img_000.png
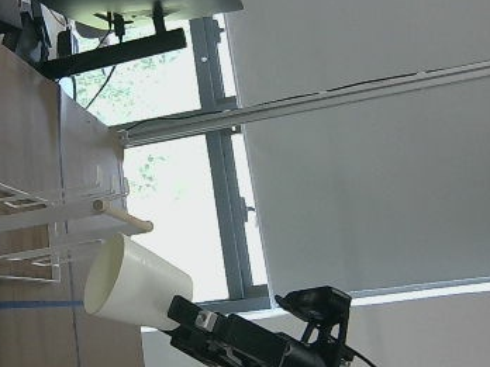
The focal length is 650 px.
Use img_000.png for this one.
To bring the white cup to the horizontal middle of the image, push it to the right.
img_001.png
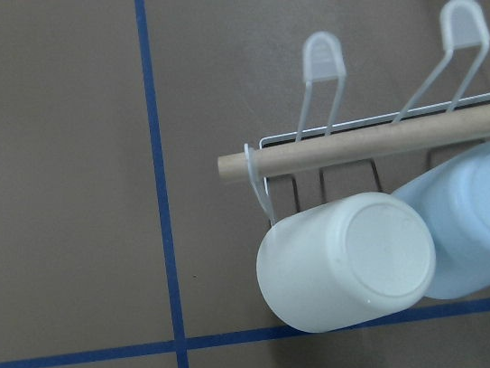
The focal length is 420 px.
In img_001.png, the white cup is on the right.
